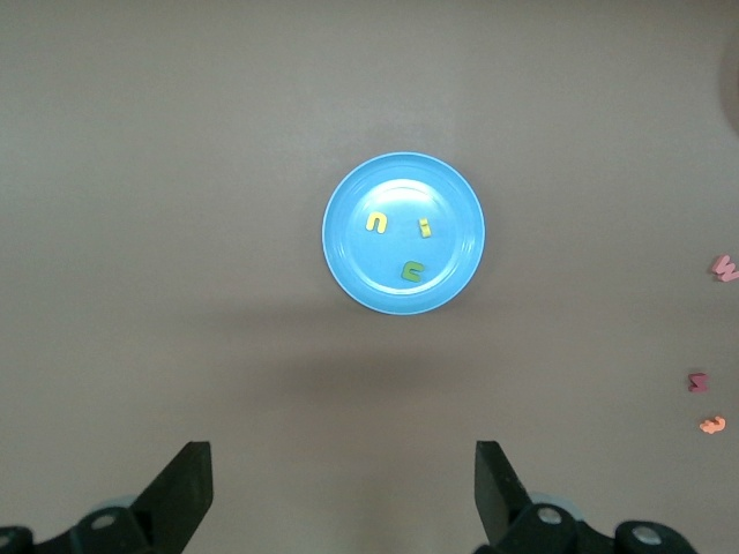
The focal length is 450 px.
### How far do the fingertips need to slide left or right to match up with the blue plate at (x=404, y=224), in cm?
Right by 4.9 centimetres.

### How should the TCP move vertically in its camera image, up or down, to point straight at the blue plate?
Up.

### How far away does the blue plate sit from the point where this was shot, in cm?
56.1 centimetres.

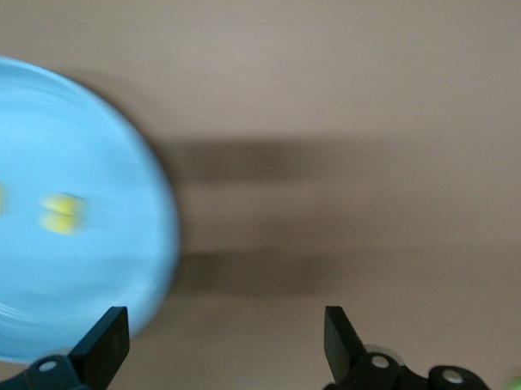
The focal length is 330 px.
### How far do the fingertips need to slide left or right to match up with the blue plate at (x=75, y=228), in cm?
Left by 10.7 centimetres.

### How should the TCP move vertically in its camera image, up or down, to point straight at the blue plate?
Up.

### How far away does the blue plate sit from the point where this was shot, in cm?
22.4 centimetres.

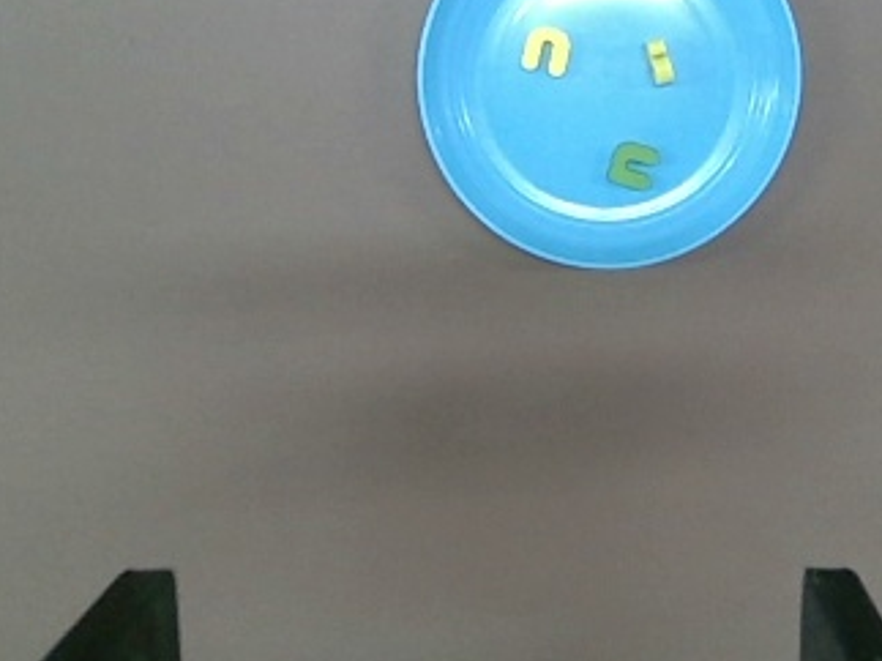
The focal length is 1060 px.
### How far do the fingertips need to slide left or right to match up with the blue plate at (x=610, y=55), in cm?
Right by 3.6 centimetres.

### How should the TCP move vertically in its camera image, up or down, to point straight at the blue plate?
Up.

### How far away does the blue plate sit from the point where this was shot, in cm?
56.2 centimetres.

